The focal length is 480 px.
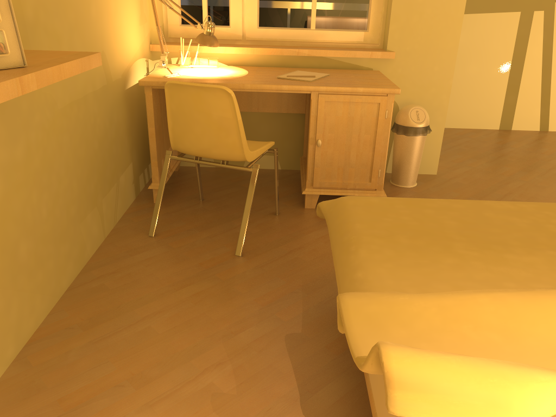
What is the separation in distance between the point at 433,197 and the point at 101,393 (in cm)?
230

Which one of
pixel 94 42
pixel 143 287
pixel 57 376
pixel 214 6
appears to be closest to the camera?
pixel 57 376

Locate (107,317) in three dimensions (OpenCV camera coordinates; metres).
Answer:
(-0.66, 0.42, 1.86)

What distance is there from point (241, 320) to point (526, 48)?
4023 millimetres

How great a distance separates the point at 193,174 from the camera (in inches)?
132

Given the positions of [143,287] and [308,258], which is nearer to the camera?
[143,287]

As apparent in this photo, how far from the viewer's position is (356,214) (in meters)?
1.78

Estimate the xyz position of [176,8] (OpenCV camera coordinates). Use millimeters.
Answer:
(-669, -1319, 3183)

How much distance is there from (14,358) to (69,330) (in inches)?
7.8

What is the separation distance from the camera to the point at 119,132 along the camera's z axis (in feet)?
8.55

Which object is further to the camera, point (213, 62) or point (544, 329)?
point (213, 62)

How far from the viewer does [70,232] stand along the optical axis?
2045 mm

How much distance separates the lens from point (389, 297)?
120cm

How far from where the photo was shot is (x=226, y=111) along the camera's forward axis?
2190mm

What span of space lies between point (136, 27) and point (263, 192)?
4.06ft

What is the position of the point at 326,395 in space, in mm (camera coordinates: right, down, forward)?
(154, 592, 1529)

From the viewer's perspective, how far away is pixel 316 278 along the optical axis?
2.16 m

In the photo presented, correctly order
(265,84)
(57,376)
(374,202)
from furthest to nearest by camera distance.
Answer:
(265,84) → (374,202) → (57,376)

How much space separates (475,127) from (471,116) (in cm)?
13

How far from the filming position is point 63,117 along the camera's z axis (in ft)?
6.36

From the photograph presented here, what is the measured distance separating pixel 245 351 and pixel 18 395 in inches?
28.5

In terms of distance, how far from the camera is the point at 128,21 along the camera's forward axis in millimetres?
2696
